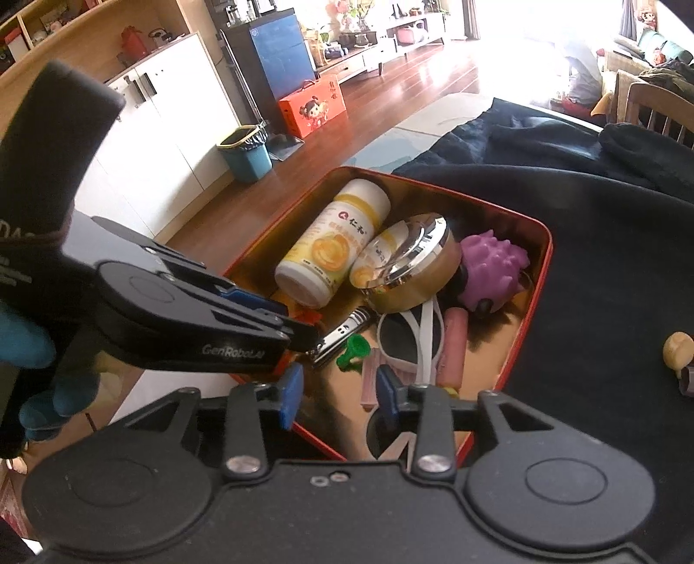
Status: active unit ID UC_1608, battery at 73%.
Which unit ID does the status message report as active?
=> UC_1608
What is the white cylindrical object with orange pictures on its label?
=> A bottle
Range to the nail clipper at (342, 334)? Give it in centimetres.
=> Around 22.2 cm.
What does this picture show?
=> A gripper reaches over a red-rimmed tray of small household items on a dark cloth, with a bright living room in the background.
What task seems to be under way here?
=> The gripper seems to be picking up or placing small items in a tray.
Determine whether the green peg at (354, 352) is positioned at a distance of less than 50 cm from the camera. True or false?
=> True.
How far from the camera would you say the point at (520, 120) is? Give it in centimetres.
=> Around 34.4 cm.
